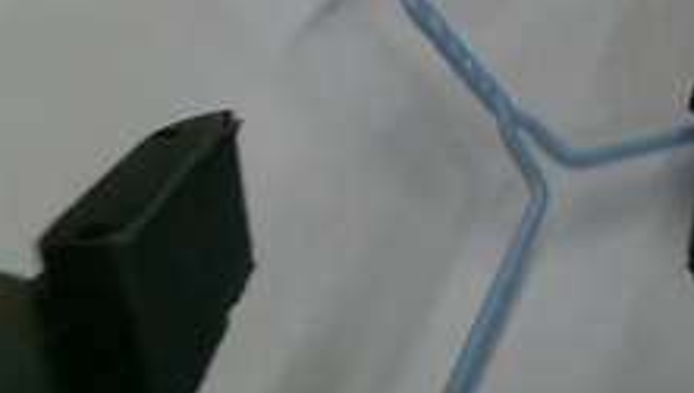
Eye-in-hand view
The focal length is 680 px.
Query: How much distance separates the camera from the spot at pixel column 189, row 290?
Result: 0.091 meters
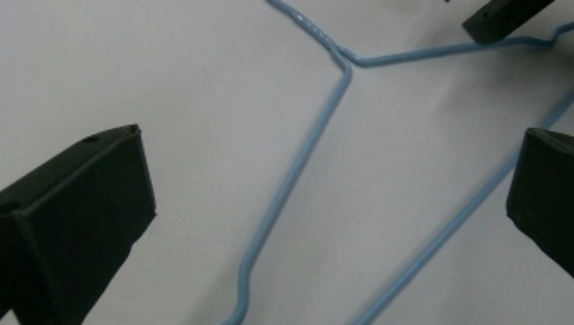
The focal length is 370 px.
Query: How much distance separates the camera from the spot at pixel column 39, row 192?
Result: 0.063 meters
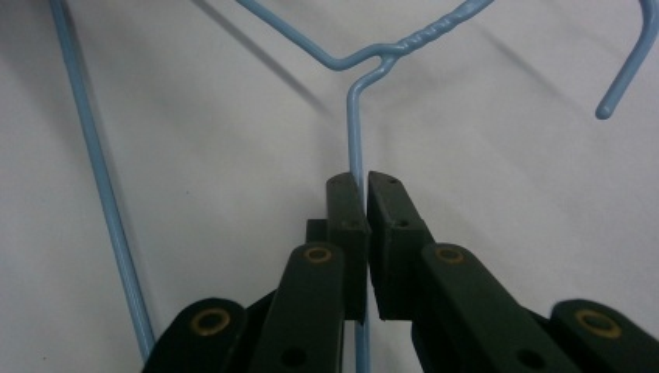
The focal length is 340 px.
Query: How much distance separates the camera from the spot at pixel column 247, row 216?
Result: 0.129 meters
